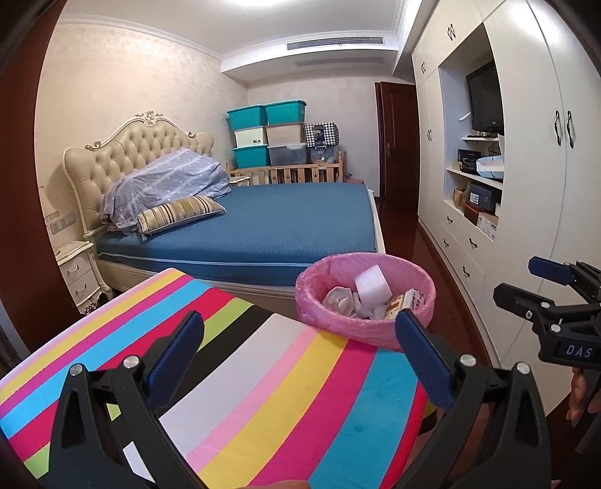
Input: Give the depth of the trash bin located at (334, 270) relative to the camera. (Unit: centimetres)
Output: 49.0 cm
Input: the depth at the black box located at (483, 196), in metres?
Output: 1.109 m
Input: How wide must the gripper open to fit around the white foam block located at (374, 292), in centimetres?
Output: 6.4 cm
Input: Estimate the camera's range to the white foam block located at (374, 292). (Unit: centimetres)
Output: 44.6 cm
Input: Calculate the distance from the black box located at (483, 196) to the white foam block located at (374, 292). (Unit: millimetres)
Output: 1272 mm
